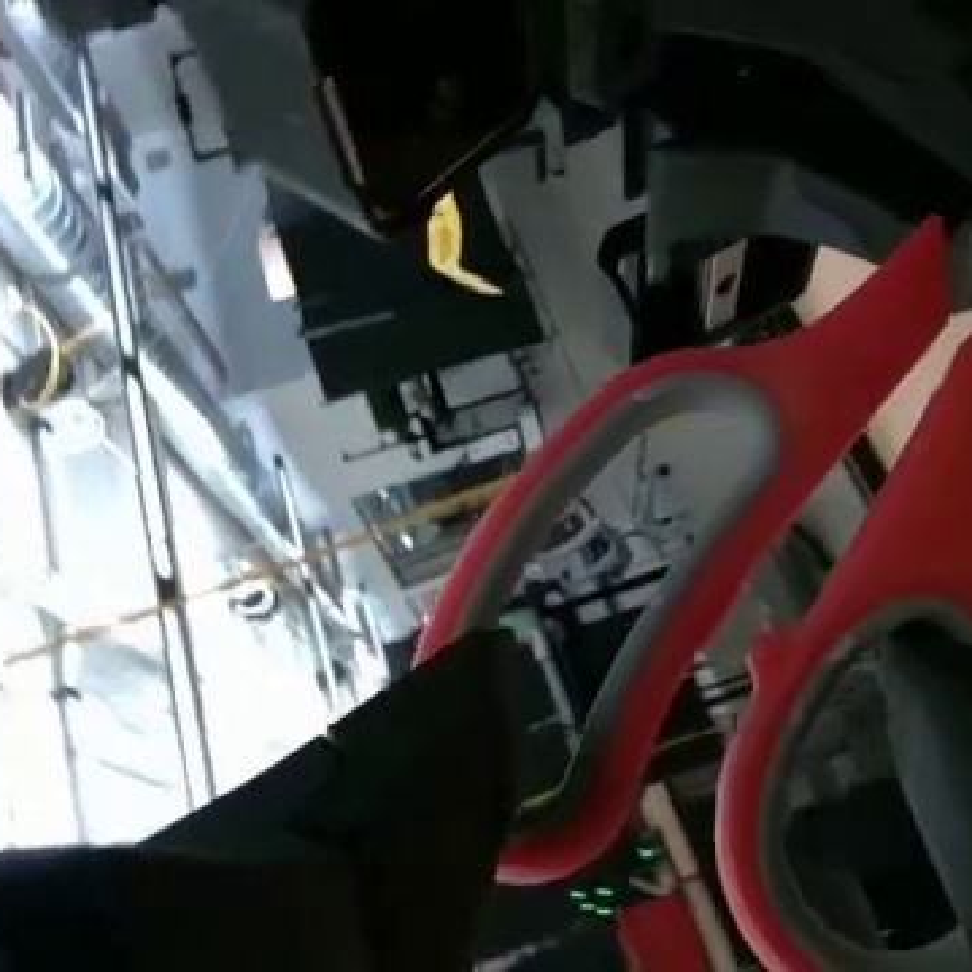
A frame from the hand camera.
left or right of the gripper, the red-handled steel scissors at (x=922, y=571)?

right

